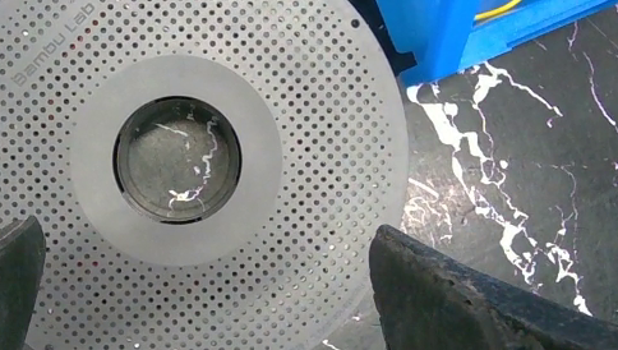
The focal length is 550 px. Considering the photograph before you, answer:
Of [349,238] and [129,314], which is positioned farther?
[349,238]

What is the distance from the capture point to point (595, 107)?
1.122 ft

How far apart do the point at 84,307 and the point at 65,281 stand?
0.044ft

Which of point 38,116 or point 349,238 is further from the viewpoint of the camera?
point 349,238

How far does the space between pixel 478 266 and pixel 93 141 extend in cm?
22.3

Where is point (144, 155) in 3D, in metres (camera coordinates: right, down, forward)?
(-0.088, -0.011, 0.286)

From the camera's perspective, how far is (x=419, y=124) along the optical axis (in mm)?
319

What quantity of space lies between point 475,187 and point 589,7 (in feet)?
0.343

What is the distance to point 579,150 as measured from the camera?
13.41 inches

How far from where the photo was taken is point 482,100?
1.072 feet

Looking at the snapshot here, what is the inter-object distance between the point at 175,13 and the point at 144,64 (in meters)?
0.025

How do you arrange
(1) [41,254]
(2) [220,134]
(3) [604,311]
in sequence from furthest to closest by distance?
(3) [604,311] > (2) [220,134] > (1) [41,254]

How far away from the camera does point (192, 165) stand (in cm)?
29.2

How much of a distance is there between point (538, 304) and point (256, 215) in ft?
0.487

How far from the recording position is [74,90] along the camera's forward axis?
21.5cm

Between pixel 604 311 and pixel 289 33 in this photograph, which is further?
pixel 604 311

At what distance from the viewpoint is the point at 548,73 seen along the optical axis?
335mm

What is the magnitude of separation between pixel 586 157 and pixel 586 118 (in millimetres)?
22

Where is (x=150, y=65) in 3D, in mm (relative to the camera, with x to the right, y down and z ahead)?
(-66, -46, 222)

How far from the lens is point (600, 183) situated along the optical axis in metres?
0.344

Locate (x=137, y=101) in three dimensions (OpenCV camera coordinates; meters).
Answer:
(-0.071, -0.031, 0.222)

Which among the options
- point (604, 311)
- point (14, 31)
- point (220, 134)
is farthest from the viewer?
point (604, 311)

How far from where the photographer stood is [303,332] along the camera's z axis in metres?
0.240
